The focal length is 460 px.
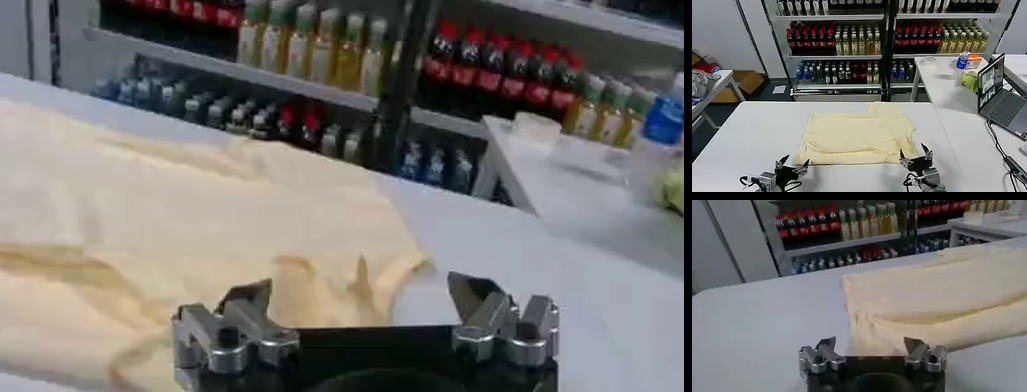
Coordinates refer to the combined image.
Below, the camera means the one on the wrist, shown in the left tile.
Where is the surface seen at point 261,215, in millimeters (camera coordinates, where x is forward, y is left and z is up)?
(428, 75, -18)

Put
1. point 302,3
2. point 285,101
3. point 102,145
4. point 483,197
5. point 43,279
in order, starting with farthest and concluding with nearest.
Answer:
point 285,101, point 302,3, point 483,197, point 102,145, point 43,279

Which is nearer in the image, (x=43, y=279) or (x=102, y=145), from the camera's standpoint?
(x=43, y=279)

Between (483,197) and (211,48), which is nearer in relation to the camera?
(483,197)

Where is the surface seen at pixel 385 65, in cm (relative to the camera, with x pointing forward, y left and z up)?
(125.3, -12.0, 36.2)

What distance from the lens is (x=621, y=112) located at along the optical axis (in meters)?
1.224

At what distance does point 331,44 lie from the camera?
126.7 cm

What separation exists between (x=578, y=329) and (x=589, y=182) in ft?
1.588

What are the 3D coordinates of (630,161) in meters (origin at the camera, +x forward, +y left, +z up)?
(0.797, -0.518, 0.060)

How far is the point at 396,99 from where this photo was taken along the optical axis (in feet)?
3.891

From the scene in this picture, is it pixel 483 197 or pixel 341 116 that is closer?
pixel 483 197

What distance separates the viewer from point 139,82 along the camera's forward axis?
1.380m

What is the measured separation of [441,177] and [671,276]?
0.860 metres

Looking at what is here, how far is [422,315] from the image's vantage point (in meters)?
0.344

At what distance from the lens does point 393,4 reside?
4.967 ft

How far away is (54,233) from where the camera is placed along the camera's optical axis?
0.337 metres

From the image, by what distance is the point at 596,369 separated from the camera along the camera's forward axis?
330 mm

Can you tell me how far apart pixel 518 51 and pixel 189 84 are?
100.4 cm

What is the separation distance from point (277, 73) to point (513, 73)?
659mm

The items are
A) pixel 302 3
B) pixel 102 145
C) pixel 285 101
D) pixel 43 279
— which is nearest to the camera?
pixel 43 279

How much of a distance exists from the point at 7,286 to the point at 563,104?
1300 millimetres

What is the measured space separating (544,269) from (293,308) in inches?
10.73

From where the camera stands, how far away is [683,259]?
1.829 ft
